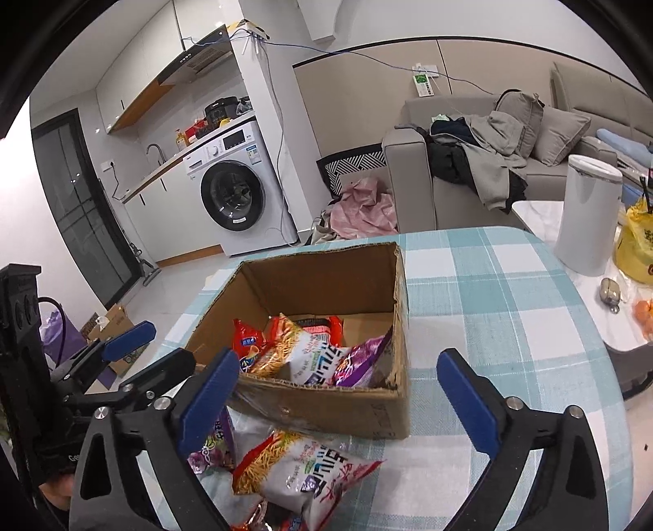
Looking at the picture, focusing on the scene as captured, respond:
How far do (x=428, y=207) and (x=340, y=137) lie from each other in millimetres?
973

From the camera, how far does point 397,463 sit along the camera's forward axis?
16.7 centimetres

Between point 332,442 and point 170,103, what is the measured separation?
2.715 m

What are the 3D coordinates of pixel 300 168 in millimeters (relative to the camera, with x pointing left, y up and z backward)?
(229, 690, -1388)

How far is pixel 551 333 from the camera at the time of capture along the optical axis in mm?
205

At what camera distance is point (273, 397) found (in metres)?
0.162

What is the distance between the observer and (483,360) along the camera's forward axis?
0.219 metres

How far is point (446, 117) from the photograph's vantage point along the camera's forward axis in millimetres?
1163

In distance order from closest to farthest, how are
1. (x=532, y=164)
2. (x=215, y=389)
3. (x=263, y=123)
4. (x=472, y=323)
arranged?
(x=215, y=389) < (x=472, y=323) < (x=532, y=164) < (x=263, y=123)

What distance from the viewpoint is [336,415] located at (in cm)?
15.9

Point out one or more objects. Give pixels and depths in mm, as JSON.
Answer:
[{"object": "noodle-snack packet", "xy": [302, 470], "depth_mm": 129}]

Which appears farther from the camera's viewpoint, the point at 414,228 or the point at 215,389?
the point at 414,228

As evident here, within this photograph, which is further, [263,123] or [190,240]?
[190,240]

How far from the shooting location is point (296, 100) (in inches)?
52.51

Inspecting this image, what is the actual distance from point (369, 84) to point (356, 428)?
6.089 ft

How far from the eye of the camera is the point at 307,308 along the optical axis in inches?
12.74

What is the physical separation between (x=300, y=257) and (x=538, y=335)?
0.286 m

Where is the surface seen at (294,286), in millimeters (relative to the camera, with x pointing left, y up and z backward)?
(54, -3, -301)
